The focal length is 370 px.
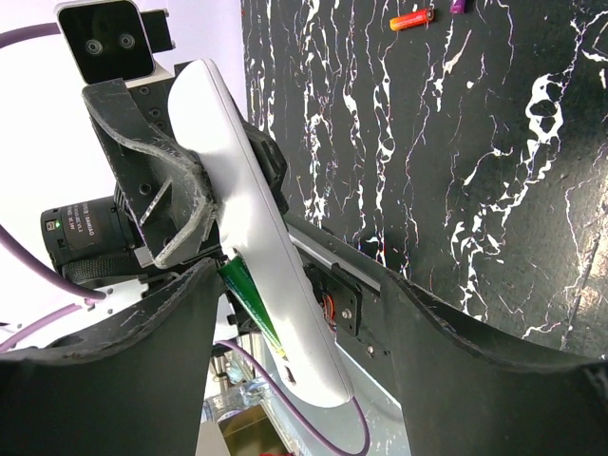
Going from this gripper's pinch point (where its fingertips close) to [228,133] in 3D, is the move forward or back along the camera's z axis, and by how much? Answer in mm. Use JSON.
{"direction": "back", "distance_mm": 19}

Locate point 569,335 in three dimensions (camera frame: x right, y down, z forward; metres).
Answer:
(0.186, 0.074, 0.261)

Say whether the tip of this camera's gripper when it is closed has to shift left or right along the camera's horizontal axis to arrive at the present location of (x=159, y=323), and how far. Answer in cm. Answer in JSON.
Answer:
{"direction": "left", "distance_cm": 3.5}

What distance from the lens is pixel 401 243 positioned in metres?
0.40

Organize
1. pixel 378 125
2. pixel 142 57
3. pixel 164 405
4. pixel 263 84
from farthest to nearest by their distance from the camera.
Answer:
pixel 263 84, pixel 378 125, pixel 142 57, pixel 164 405

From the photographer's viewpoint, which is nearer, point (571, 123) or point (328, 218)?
point (571, 123)

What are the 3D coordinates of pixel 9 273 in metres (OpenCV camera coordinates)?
(-0.495, 0.068, 0.609)

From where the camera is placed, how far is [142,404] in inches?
2.90

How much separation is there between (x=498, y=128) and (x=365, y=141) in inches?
6.31

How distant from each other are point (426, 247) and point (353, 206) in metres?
0.12

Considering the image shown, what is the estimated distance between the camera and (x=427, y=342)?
3.55 inches

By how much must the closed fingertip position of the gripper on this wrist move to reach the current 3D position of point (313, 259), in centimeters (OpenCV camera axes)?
(1.0, 2.3, 41.8)

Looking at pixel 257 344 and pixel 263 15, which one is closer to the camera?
pixel 263 15

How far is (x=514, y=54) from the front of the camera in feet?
0.84

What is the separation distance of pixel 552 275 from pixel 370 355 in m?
0.27

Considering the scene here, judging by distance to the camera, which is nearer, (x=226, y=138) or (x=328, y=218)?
(x=226, y=138)

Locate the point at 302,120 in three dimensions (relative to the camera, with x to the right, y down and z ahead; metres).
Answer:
(-0.007, -0.157, 0.523)

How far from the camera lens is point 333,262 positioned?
1.741 feet

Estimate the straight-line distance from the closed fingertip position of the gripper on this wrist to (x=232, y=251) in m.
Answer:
0.03

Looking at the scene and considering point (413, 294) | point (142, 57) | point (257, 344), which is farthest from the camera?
point (257, 344)

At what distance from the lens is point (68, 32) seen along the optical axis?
19.5 cm

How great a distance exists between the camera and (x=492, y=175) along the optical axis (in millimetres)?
288

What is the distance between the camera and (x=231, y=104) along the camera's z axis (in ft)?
0.43

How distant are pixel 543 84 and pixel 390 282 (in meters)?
0.21

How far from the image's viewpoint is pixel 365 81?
15.52 inches

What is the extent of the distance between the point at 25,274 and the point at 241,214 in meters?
0.66
